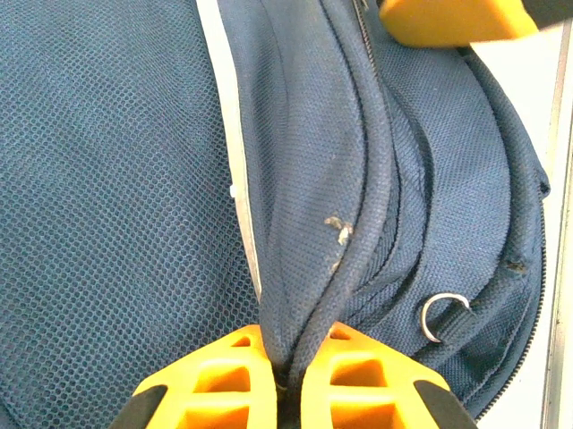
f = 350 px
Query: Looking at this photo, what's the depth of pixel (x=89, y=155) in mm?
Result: 119 mm
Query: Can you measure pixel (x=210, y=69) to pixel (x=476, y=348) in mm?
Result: 138 mm
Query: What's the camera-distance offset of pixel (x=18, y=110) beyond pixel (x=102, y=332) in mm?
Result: 22 mm
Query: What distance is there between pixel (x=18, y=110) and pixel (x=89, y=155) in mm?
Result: 31 mm
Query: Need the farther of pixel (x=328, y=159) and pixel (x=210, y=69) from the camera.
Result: Pixel (x=210, y=69)
